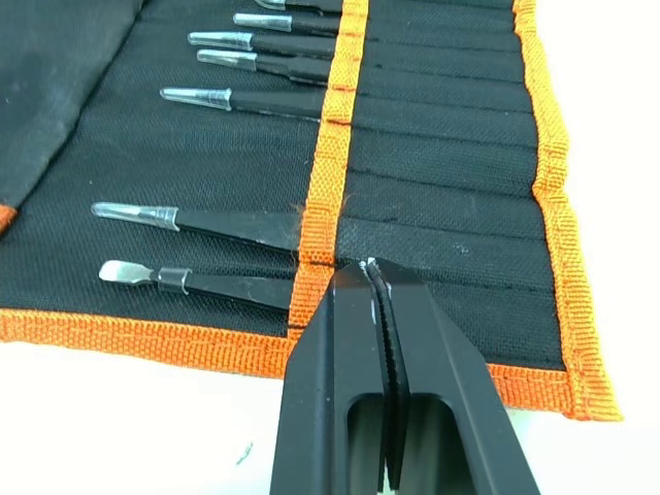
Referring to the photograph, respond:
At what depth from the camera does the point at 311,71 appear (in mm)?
143

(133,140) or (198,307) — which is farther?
(133,140)

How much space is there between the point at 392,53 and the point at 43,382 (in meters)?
0.151

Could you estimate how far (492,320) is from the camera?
0.101 m

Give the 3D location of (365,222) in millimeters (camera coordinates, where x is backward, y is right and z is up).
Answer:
(-113, 10, 7)

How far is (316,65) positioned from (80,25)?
0.293 feet

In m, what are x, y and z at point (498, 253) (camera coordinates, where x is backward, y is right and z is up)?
(-0.110, 0.046, -0.002)

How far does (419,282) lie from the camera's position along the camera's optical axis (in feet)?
0.263

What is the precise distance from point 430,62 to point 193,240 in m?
0.107

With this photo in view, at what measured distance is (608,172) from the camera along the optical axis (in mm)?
122

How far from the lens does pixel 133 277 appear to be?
0.347 ft

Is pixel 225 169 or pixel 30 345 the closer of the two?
pixel 30 345

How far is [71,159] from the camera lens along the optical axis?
129 mm

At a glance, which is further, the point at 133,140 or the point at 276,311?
the point at 133,140

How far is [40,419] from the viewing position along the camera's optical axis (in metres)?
0.092

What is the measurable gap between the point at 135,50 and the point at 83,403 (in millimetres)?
130

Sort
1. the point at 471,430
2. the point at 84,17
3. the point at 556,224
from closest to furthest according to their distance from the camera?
the point at 471,430 < the point at 556,224 < the point at 84,17

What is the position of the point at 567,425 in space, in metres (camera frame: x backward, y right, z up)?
(-0.092, 0.055, -0.041)

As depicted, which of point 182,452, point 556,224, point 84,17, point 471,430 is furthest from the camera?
point 84,17

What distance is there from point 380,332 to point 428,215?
0.188ft

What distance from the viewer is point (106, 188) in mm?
121

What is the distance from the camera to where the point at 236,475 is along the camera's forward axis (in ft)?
0.287

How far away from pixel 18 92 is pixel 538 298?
17.2cm
